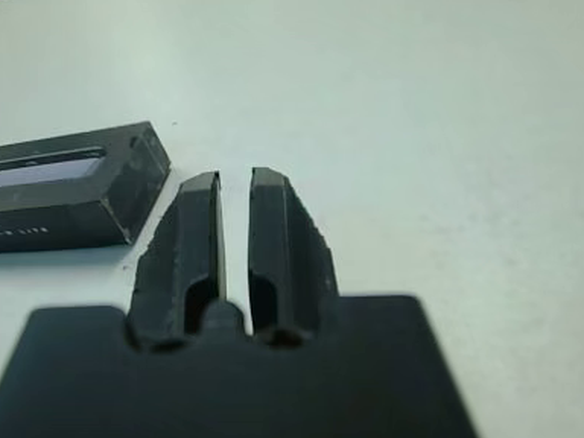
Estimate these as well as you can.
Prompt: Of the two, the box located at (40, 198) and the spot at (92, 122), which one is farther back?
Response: The spot at (92, 122), I'd say.

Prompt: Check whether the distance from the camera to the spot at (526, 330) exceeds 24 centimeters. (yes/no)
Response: No

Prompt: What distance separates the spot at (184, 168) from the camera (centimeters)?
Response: 21.0 centimeters or so.

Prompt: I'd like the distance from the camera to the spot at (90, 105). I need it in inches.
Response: It's 11.4 inches away.

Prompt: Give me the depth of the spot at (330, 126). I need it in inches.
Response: Approximately 8.1 inches.

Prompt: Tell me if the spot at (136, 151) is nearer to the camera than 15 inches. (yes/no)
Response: Yes

